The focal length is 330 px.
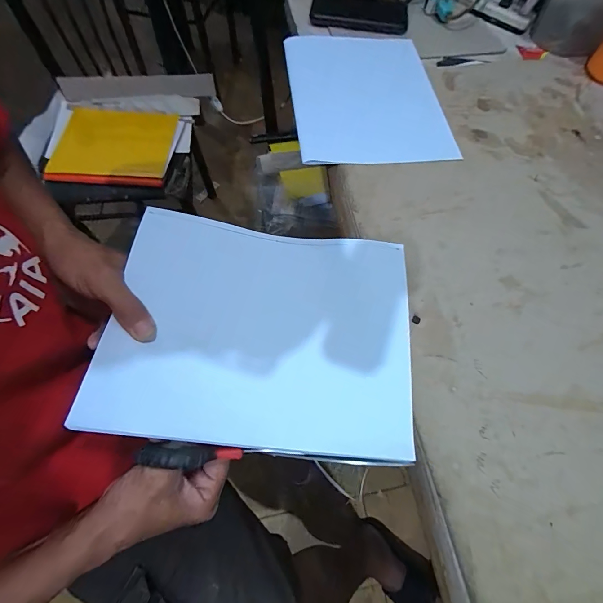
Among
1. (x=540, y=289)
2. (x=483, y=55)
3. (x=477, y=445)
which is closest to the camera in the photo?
(x=477, y=445)

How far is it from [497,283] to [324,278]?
0.630ft

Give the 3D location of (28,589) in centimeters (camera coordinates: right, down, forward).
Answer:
(-20.9, 22.1, 25.6)

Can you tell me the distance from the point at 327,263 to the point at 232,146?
1241 mm

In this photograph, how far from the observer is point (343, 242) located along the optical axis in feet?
1.19

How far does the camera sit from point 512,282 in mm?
366

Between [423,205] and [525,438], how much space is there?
0.27 metres

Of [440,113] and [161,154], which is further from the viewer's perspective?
[161,154]

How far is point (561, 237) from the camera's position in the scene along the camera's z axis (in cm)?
39.0

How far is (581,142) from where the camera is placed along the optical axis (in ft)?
1.53

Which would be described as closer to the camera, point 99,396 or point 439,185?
point 99,396

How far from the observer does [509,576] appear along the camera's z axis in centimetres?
25.5

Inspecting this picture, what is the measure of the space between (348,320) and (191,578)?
14.98 inches

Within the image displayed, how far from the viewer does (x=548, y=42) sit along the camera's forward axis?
1.807 feet

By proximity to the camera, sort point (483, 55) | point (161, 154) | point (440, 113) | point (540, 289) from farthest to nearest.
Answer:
point (161, 154) > point (483, 55) > point (440, 113) > point (540, 289)

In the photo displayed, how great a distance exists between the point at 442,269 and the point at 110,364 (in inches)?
13.41

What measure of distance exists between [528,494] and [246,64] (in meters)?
1.62

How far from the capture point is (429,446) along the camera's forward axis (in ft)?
0.97

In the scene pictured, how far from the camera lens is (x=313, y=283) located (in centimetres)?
34.7

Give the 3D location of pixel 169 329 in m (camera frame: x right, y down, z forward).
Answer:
(-0.121, 0.026, 0.306)

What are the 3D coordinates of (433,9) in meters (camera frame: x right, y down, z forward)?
(0.224, -0.495, 0.565)

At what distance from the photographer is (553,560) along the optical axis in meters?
0.26

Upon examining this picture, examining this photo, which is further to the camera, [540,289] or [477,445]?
[540,289]
